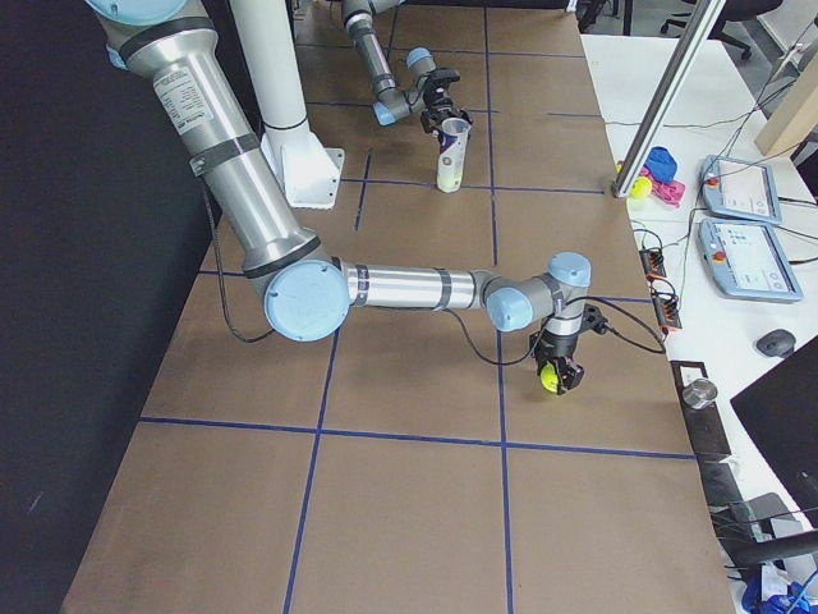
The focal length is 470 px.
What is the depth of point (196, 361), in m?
1.118
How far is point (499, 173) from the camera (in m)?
1.503
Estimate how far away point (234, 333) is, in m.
1.164
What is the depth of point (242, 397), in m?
1.067
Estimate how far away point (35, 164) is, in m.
0.782
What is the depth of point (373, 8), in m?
1.540
